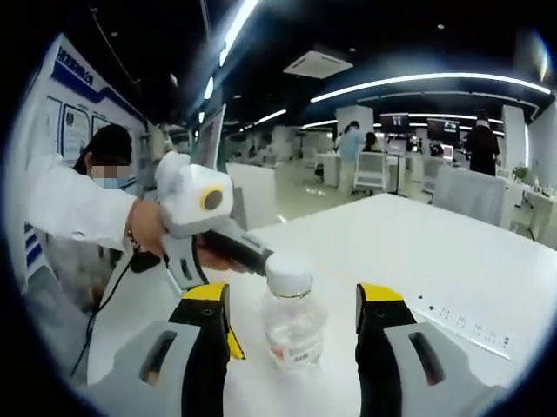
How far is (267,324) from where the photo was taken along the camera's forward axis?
0.124 m

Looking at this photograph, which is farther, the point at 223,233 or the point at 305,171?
the point at 305,171

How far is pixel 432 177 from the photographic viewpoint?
1.966 meters

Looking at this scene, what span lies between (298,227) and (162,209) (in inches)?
18.21

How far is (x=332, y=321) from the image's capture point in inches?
9.22

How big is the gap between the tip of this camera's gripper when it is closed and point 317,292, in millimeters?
211

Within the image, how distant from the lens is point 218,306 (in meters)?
0.076

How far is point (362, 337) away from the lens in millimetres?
63

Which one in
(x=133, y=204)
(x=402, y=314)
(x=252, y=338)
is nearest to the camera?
(x=402, y=314)

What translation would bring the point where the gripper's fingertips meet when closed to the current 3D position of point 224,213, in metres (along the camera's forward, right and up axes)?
(0.066, -0.081, 0.043)

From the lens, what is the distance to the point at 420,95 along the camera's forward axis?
3.357 meters

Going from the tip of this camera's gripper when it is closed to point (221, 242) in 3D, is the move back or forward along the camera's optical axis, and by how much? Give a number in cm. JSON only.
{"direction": "forward", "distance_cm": 7.3}

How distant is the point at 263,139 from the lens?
4795mm

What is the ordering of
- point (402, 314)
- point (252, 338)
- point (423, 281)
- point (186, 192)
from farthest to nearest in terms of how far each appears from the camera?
point (423, 281) → point (252, 338) → point (186, 192) → point (402, 314)

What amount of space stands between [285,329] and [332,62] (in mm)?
3328

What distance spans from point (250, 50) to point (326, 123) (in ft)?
10.198

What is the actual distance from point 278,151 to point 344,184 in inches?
86.80

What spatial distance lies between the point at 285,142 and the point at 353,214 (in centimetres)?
454.8

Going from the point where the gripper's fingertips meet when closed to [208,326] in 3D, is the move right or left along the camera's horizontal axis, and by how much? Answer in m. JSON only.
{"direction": "left", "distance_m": 0.045}

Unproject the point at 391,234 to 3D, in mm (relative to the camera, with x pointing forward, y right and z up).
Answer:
(478, 300, -94)

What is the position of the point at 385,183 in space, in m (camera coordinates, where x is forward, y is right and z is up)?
(2.462, 1.420, 0.275)

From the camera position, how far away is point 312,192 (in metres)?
4.017

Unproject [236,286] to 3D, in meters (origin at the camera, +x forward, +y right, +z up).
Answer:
(0.327, -0.104, -0.166)

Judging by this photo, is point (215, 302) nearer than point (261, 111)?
Yes

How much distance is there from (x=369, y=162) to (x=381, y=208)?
2081mm

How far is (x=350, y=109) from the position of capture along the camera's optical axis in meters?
4.518

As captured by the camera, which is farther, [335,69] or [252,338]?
[335,69]
